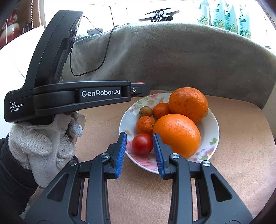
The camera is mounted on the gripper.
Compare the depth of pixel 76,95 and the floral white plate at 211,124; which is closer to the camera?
The nearer one is pixel 76,95.
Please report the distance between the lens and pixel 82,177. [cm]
6.1 cm or so.
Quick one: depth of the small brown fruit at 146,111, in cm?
About 19.8 cm from the camera.
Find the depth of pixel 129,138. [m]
Pixel 129,138 sits about 0.172 m away.
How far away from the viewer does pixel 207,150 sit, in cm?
I'd estimate 12.6 cm.
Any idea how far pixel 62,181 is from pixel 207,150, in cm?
I'd say 17.5 cm.
